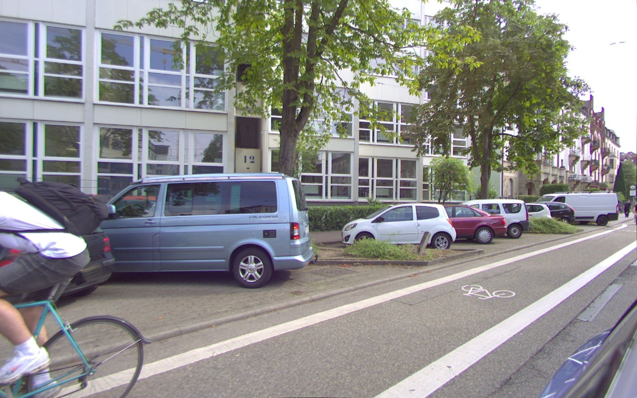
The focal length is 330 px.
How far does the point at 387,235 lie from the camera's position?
10.2 m

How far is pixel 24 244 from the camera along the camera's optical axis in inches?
86.3

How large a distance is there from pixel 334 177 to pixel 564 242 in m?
13.6

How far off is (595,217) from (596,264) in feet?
63.4

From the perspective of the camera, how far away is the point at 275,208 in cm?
577

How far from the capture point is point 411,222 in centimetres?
1024

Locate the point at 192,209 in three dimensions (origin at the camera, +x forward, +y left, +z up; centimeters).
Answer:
(585, 216, -25)

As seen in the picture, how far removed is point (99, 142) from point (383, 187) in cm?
1637

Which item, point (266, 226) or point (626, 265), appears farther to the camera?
point (626, 265)

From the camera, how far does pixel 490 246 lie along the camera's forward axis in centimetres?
1080

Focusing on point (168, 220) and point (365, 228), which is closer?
point (168, 220)

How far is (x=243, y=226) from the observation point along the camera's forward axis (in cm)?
570

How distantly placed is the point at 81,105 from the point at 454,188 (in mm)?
26052

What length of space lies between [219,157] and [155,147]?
16.0 ft

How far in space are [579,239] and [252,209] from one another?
14.3m

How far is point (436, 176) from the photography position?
26089mm

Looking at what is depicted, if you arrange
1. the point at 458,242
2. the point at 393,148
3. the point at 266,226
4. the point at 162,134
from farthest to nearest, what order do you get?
the point at 393,148 > the point at 162,134 > the point at 458,242 > the point at 266,226

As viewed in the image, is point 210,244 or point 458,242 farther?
point 458,242

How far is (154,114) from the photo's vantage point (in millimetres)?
13689

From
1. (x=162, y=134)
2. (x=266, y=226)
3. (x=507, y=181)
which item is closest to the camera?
(x=266, y=226)

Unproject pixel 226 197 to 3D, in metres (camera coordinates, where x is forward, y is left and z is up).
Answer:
(5.95, 1.59, -0.04)

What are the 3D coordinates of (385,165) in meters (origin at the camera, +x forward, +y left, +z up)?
(27.12, -5.85, 2.38)

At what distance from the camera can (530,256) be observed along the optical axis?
9.21 meters
